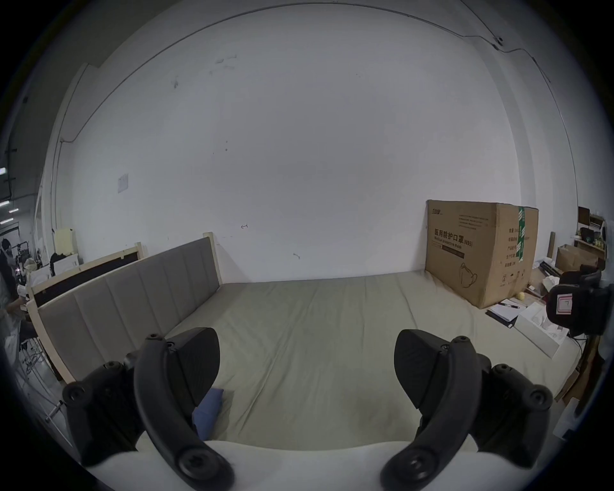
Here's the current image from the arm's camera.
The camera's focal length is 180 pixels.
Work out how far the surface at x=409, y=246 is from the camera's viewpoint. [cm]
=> Approximately 113.2 cm
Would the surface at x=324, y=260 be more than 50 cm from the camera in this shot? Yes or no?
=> Yes
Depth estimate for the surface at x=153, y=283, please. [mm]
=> Approximately 597 mm
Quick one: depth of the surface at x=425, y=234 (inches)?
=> Approximately 43.6 in
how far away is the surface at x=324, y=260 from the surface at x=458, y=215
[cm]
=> Approximately 86.0 cm
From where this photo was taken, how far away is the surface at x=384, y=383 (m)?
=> Approximately 0.379 m
